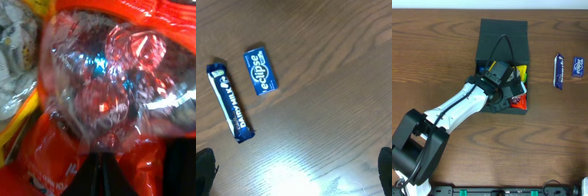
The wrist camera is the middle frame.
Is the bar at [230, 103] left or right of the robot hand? Left, judging by the image.
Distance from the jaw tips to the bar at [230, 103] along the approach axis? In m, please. The bar at [230, 103] is 0.200 m ahead.
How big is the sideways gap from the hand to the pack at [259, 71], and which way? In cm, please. From here, 6.0 cm left.
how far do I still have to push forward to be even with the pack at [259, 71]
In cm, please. The pack at [259, 71]: 22.4 cm.
